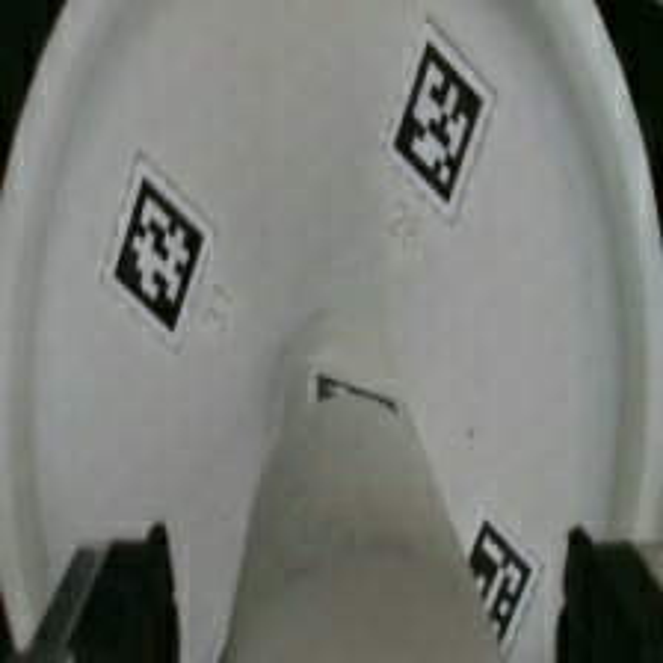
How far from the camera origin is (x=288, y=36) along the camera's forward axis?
13.9cm

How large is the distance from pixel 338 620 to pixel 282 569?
0.035ft

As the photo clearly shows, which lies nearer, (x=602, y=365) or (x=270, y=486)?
(x=270, y=486)

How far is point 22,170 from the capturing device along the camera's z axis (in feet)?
0.426

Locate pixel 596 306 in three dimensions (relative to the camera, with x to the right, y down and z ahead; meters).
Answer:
(0.084, -0.004, 0.151)

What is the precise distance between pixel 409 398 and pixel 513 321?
3.6cm

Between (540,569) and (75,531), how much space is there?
0.154m

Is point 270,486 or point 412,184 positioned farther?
point 412,184

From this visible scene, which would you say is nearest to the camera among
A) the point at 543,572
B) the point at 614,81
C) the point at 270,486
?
the point at 270,486

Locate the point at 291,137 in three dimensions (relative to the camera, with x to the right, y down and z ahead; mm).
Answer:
(-14, -32, 142)

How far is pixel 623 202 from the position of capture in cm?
14.2

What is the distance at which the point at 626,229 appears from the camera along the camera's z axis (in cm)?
14.3

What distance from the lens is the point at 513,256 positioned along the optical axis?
0.149 metres

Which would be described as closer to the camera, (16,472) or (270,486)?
(270,486)

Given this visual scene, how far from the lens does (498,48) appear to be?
14.2 centimetres

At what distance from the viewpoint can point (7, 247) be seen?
13.2 cm

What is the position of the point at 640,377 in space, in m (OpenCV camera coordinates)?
(0.096, 0.009, 0.147)

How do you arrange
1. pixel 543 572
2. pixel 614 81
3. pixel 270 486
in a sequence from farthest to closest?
pixel 543 572 → pixel 614 81 → pixel 270 486

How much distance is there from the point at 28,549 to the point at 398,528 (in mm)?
134

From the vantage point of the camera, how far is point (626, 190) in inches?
5.52

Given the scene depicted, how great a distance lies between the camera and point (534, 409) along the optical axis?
0.155 meters

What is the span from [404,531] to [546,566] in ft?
0.398

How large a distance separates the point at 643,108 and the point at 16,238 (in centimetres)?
19.0
